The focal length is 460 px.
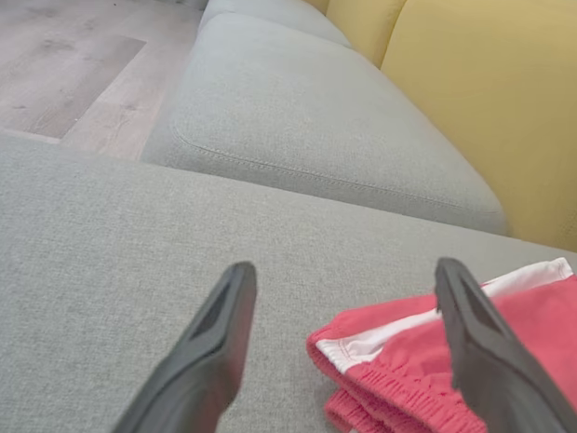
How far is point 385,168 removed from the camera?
2.198 feet

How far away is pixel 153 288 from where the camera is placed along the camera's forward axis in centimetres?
28.4

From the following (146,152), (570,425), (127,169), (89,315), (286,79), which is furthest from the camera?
(286,79)

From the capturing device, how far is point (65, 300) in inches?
10.34

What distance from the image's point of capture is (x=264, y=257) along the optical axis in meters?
0.336

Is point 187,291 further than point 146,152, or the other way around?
point 146,152

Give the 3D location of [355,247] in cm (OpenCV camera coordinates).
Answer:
(5.7, 2.6, 38.2)

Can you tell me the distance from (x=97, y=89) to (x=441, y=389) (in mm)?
1662

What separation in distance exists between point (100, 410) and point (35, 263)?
0.372 ft

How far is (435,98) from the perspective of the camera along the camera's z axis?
1136 millimetres

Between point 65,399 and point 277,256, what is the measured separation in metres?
0.169

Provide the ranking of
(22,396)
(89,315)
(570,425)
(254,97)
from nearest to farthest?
(570,425) < (22,396) < (89,315) < (254,97)

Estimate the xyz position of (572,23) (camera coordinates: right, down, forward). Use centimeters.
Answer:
(48.7, -33.4, 73.6)

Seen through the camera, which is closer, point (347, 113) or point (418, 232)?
point (418, 232)

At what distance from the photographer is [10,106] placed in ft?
4.363

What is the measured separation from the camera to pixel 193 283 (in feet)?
0.969

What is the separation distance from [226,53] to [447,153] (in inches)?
19.35

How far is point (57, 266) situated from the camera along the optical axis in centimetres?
28.4

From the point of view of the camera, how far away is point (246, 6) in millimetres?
1766

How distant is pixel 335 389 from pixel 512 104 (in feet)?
2.508

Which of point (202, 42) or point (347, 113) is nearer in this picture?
point (347, 113)

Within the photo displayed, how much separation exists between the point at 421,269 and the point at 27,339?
10.95 inches

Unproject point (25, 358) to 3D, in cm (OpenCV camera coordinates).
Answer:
(-12.4, 6.8, 22.6)
